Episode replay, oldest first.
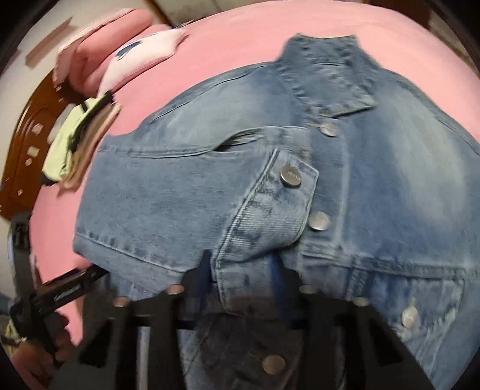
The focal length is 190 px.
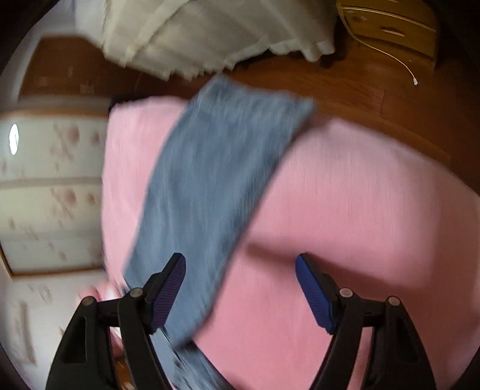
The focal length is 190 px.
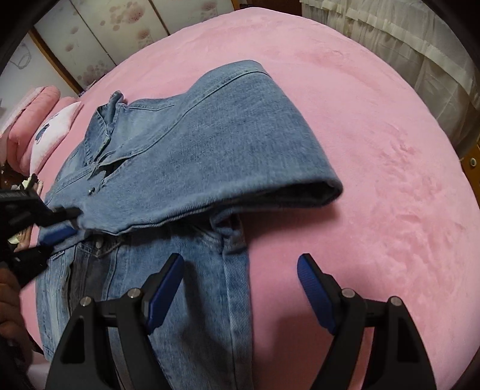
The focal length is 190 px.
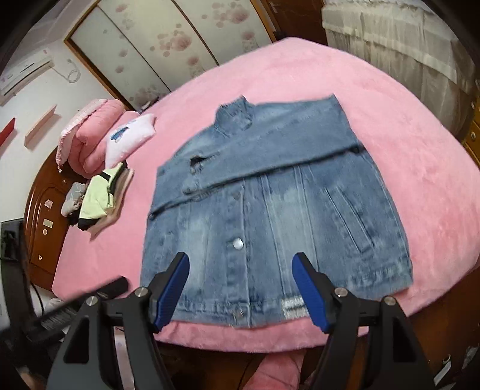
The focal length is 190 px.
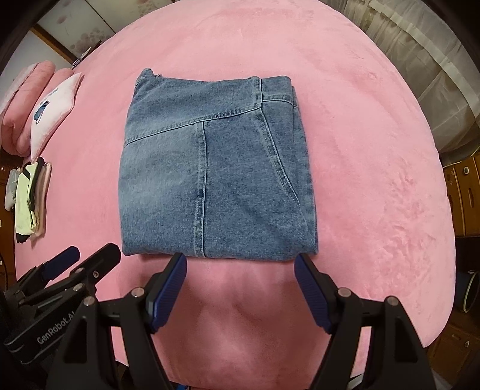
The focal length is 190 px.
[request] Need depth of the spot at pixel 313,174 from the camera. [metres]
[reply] About 0.224 meters
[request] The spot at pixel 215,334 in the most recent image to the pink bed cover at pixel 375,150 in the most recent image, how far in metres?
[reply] About 0.365 meters
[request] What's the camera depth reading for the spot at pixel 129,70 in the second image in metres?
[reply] About 1.536 meters
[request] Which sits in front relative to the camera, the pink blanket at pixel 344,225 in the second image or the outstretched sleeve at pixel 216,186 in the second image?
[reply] The pink blanket
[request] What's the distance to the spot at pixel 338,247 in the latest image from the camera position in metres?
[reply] About 0.204 meters
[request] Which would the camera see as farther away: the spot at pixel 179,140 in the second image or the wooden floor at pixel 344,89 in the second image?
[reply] The wooden floor at pixel 344,89 in the second image
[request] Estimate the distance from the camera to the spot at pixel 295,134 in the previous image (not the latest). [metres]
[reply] About 0.386 meters
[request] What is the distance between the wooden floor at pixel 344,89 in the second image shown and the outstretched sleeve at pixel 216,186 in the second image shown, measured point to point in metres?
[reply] About 0.842 meters
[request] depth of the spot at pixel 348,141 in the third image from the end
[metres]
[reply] About 0.156 meters
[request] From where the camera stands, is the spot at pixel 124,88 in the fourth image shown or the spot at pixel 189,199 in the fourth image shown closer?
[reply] The spot at pixel 189,199 in the fourth image shown
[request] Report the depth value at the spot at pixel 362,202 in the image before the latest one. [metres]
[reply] About 0.244 meters
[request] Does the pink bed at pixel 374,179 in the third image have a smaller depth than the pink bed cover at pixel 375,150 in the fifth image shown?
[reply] Yes
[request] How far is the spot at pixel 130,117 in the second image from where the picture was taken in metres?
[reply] About 0.391 meters
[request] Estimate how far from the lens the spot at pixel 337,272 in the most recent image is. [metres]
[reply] About 0.195 meters
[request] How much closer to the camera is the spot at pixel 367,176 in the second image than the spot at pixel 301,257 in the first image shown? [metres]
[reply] 0.024 meters
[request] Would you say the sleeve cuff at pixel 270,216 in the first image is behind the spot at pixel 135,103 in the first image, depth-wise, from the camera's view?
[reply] No
